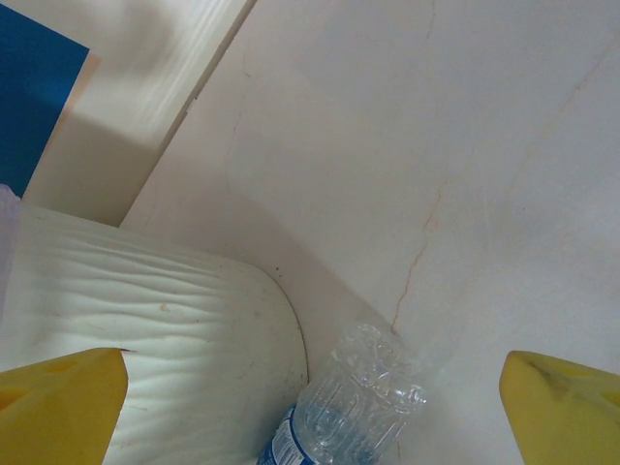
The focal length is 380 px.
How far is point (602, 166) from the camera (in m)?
0.20
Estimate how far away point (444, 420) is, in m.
0.22
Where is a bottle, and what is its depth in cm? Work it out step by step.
Pixel: (364, 392)
Edge pixels: (307, 386), (388, 445)
Apparent span = √((388 - 307)² + (445 - 386)²) = 100 px
Physical span ≈ 5.6 cm
Distance from the camera = focal length · physical span / apparent span = 380 · 5.6 / 100 = 21.3 cm
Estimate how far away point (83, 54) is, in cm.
46.4
